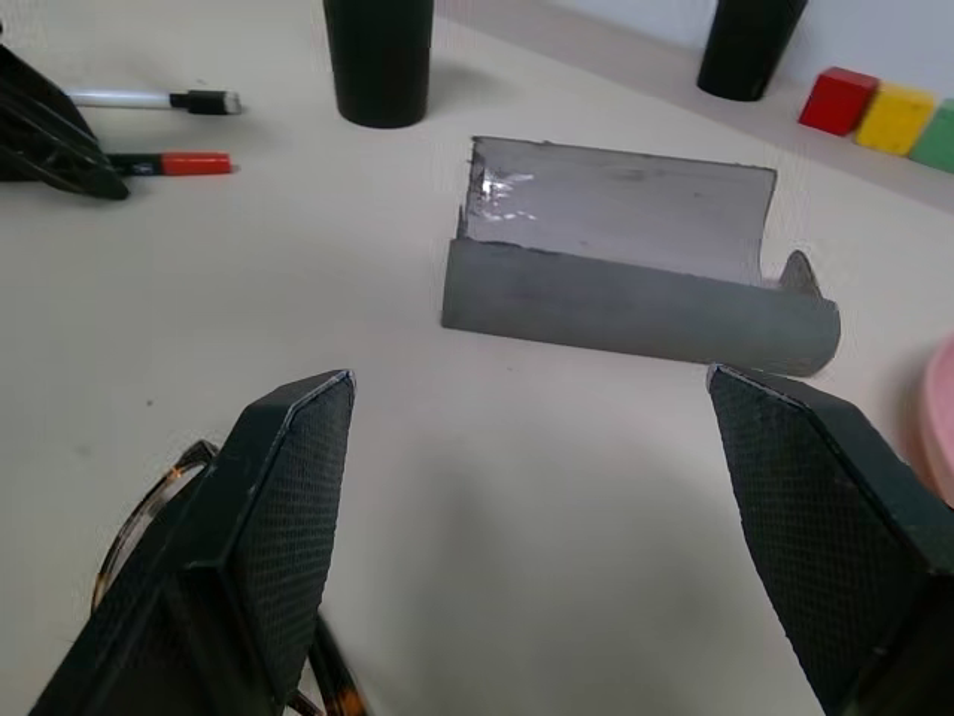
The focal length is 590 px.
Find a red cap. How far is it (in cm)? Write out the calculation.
Location: (176, 163)
Opposite edges: (163, 164), (230, 164)
Apparent size = 230 − 163 = 67 px
Real size ≈ 3.2 cm
Depth = focal length × real size / apparent size = 590 × 3.2 / 67 = 28.2 cm
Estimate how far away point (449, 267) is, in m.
0.220
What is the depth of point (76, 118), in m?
0.277
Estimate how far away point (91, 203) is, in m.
0.277
